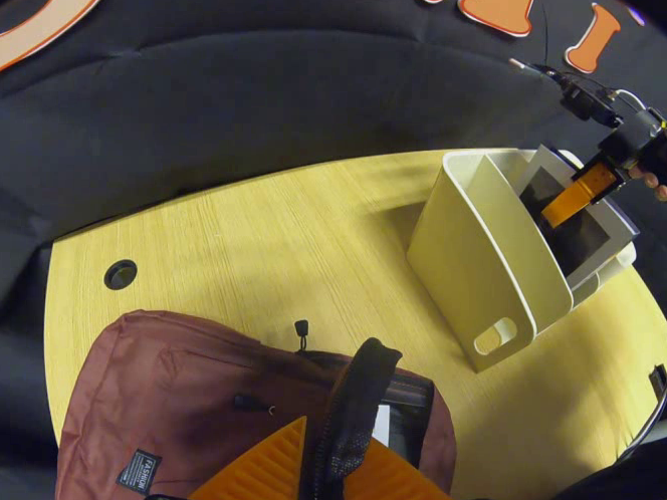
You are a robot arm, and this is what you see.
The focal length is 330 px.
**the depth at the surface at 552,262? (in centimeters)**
31cm

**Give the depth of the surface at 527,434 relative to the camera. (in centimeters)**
31cm

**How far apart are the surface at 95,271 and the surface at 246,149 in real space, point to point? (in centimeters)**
33cm

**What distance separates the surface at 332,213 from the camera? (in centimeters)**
53cm

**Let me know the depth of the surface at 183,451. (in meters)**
0.21m

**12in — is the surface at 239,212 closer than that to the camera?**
no

